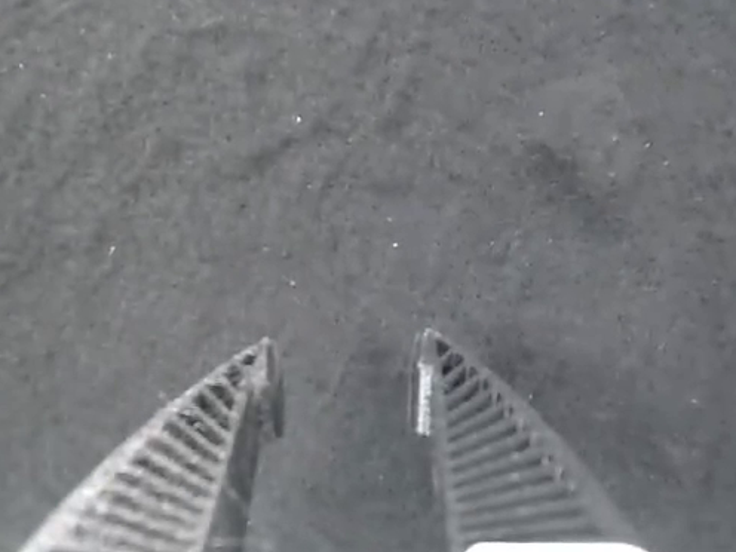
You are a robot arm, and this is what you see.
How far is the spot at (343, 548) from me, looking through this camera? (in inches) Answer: Roughly 5.7 in.
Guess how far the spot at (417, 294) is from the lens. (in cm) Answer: Approximately 15.7 cm.
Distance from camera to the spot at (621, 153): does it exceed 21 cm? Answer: No.
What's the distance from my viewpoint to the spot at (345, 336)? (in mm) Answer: The spot at (345, 336) sits about 154 mm away.
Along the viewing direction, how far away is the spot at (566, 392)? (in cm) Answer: Approximately 15.5 cm.
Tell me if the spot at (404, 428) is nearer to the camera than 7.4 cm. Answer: No.
